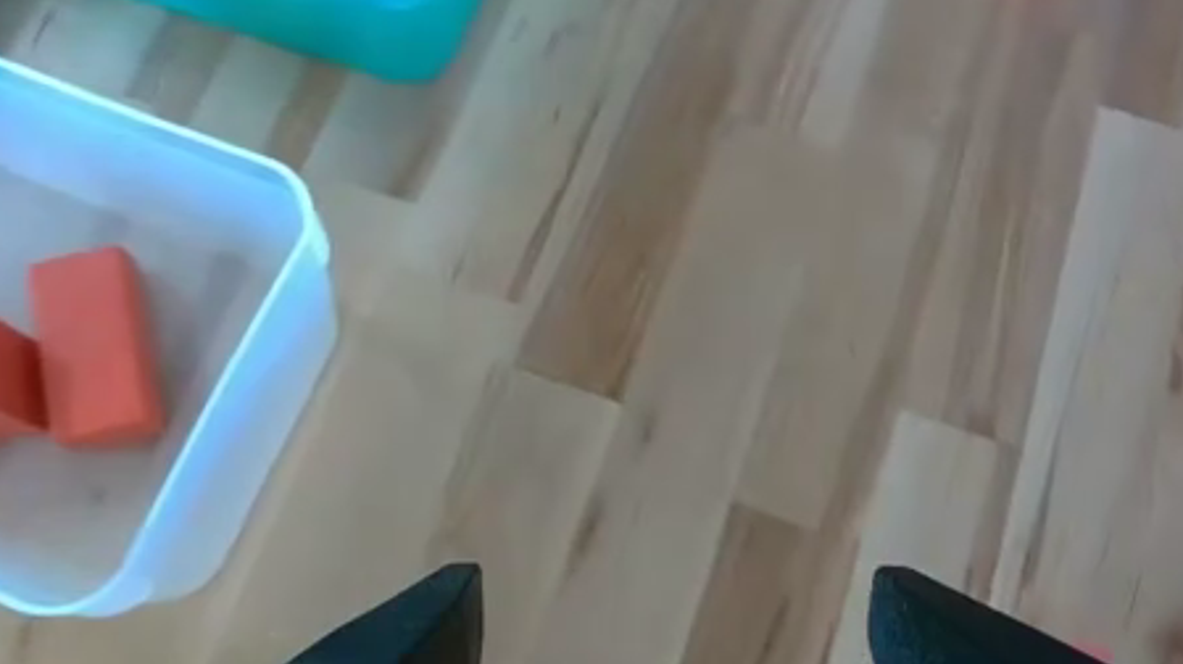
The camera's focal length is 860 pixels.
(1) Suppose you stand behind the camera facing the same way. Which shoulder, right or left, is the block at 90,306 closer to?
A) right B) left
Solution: B)
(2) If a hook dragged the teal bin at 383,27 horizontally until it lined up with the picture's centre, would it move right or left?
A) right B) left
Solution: A)
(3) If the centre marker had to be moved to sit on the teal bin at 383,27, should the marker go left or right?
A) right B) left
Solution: B)
